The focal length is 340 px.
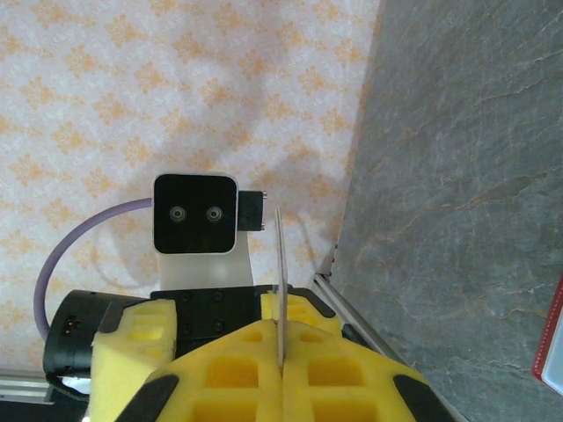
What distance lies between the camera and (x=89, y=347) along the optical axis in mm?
212

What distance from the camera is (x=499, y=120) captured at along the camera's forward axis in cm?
30.8

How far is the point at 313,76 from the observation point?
0.69m

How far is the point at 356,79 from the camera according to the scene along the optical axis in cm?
71.0

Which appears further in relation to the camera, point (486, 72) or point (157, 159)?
point (157, 159)

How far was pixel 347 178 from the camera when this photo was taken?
73.4cm

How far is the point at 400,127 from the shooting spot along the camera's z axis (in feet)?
1.60

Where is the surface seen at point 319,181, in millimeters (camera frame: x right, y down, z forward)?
(73, -56, 724)

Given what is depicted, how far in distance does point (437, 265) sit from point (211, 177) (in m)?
0.28

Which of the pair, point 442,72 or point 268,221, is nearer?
point 442,72

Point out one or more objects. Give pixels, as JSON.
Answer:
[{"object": "credit card", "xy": [281, 263]}]

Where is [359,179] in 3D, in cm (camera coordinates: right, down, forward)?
(13.0, -5.0, 60.1)

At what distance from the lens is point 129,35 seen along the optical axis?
0.63 meters

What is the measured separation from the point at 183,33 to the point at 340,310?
0.58m

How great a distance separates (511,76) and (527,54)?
20 millimetres

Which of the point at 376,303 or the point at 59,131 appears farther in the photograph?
the point at 59,131

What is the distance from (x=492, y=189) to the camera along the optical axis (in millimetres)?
303

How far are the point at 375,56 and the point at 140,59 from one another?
436 millimetres
